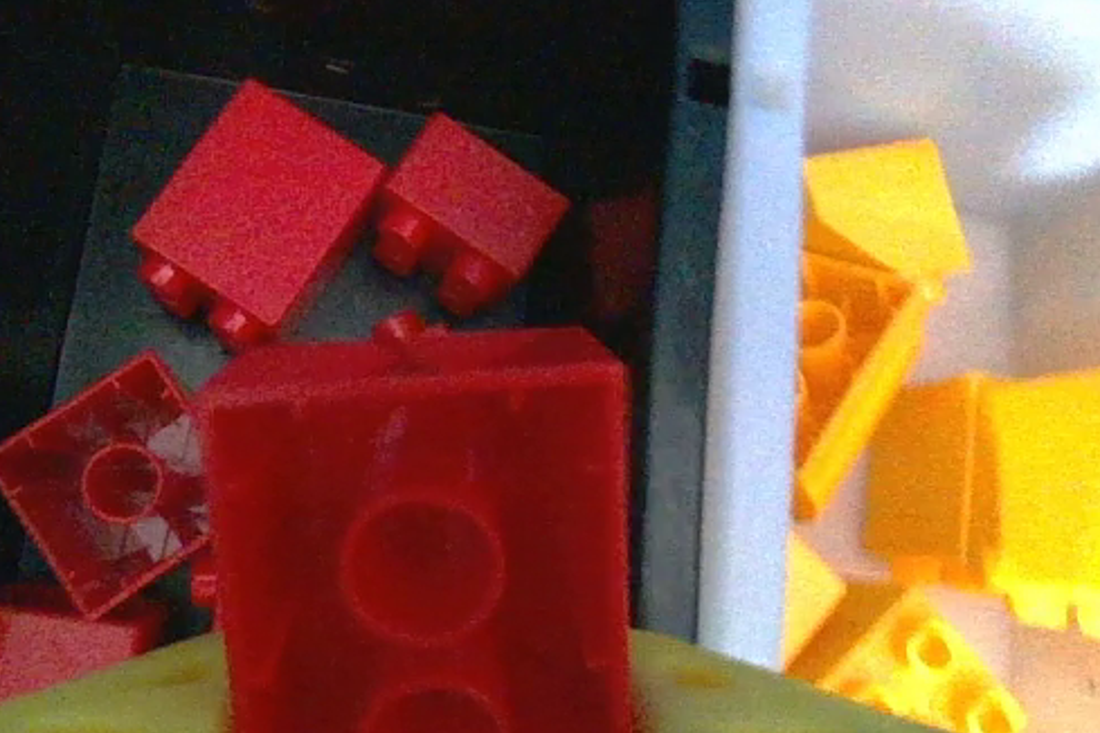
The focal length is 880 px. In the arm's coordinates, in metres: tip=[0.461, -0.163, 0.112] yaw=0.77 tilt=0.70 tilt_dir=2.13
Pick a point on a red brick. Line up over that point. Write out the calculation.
Red brick: at (421, 603)
Spot straight below the gripper: (436, 675)
Gap right in the picture ~ -0.007 m
Gap up in the picture ~ 0.009 m
Picture right, in the arm's axes = (cos(yaw), sin(yaw)) = (cos(0.77), sin(0.77)) = (0.718, 0.696)
Picture up, in the arm's axes = (-sin(yaw), cos(yaw)) = (-0.696, 0.718)
Move = gap right * picture right + gap up * picture up = -0.007 * (0.718, 0.696) + 0.009 * (-0.696, 0.718) = (-0.011, 0.002) m
Target = tip + move = (0.461, -0.163) + (-0.011, 0.002) = (0.450, -0.161) m
Length of the move = sqrt((-0.011)**2 + 0.002**2) = 0.011 m
Lined up to begin with (within 0.02 m)? 0.011 < 0.02, so yes
